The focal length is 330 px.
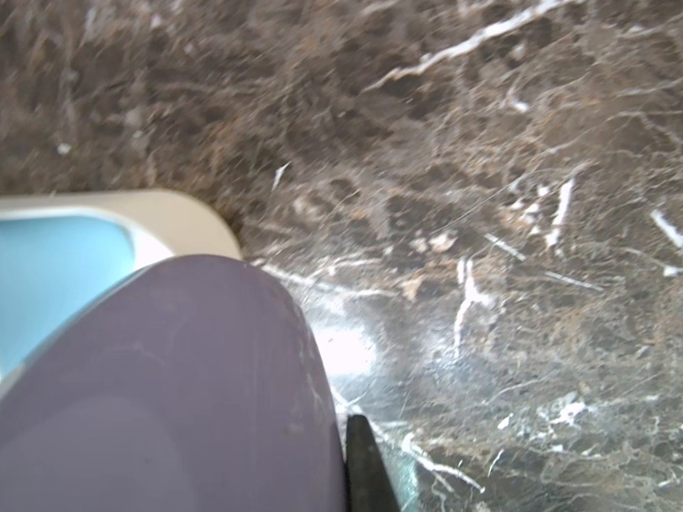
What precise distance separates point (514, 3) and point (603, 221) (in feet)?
0.423

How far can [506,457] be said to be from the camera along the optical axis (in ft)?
0.887

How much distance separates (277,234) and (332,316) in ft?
0.216

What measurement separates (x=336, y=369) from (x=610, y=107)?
0.747 feet

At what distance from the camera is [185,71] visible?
186 millimetres

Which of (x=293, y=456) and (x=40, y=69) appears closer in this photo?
(x=293, y=456)

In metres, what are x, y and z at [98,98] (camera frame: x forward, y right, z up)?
(0.192, -0.144, 0.088)

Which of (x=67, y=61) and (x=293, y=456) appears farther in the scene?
(x=67, y=61)

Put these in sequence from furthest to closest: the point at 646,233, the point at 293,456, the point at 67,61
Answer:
1. the point at 646,233
2. the point at 67,61
3. the point at 293,456

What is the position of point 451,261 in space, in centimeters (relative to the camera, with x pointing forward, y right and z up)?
(21.8, 7.1, -0.3)

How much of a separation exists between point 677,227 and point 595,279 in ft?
0.171

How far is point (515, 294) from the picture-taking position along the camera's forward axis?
224 millimetres

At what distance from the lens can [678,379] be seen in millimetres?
240

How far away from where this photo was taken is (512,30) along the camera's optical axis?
17.4 centimetres

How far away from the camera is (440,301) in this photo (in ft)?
0.745

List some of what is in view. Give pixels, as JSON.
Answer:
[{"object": "tilted lavender mug", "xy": [143, 413]}]

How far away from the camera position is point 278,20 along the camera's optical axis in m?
0.176

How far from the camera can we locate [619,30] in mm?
172
